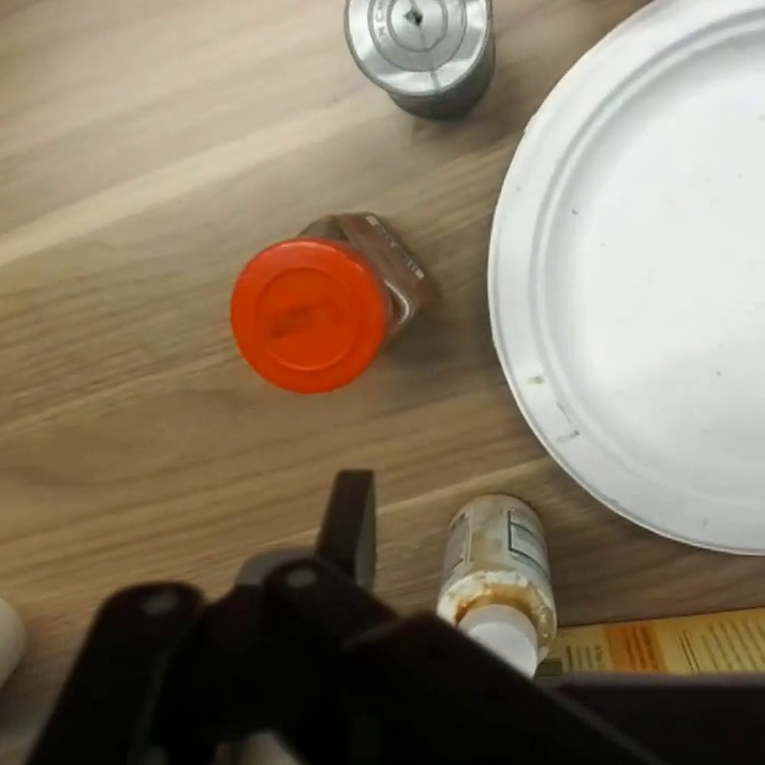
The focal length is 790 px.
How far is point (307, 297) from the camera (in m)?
0.215
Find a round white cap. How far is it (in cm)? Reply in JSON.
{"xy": [495, 623], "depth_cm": 24.4}
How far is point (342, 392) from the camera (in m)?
0.333
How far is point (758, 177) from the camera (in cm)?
29.7
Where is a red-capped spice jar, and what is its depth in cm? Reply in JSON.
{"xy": [337, 288], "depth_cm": 21.4}
